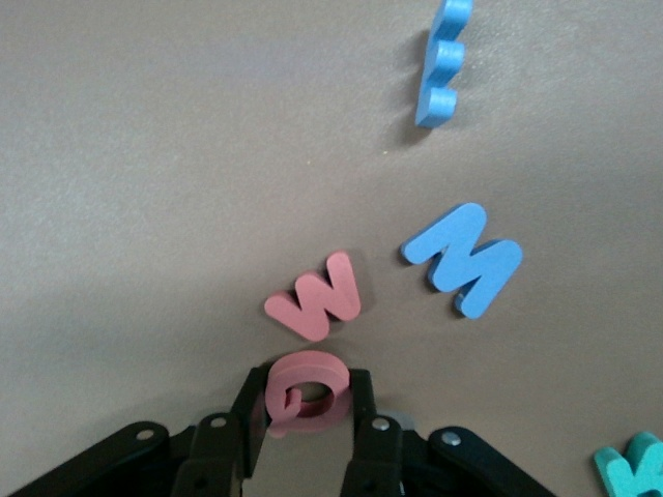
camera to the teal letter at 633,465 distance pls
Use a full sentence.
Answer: The z-distance from the camera to the teal letter at 633,465 is 160 millimetres.
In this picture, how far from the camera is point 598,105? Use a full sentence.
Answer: Point 598,105 sits 144 millimetres from the camera.
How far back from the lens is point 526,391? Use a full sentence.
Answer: The z-distance from the camera to point 526,391 is 160 millimetres.
